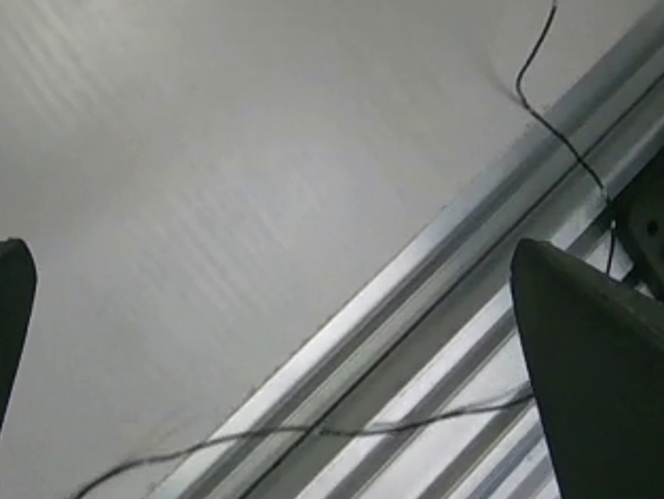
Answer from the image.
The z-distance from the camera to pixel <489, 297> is 32.9 centimeters.
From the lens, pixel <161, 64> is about 25.5 centimeters away.
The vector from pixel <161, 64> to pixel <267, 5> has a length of 4.1 centimeters.
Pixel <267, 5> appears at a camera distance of 26.7 centimeters.
